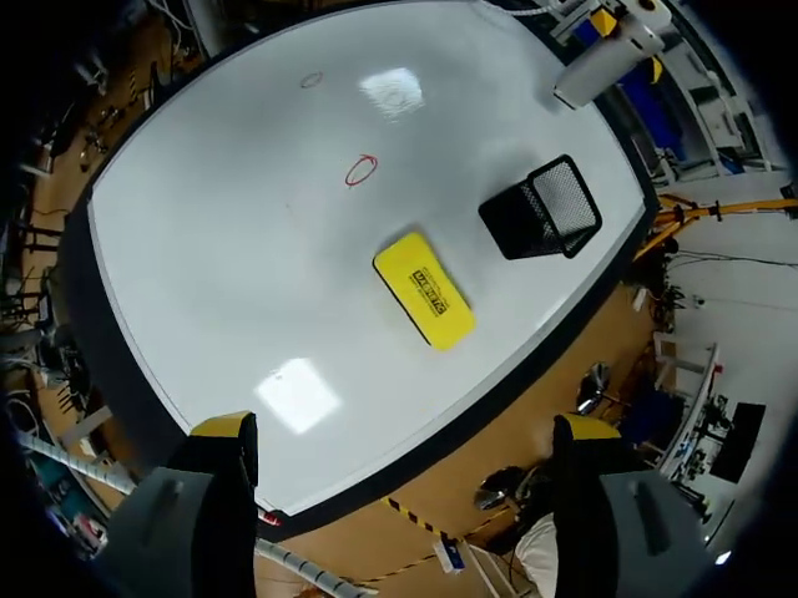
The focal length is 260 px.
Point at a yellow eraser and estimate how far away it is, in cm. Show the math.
Location: (408, 267)
Edges: (393, 244), (459, 338)
Apparent size = sqrt((459 - 393)**2 + (338 - 244)**2) = 115 px
Actual size ~ 10.7 cm
Depth = focal length * actual size / apparent size = 260 * 10.7 / 115 = 24.2 cm
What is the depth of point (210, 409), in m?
0.222
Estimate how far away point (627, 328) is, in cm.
145.2
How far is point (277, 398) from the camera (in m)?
0.240
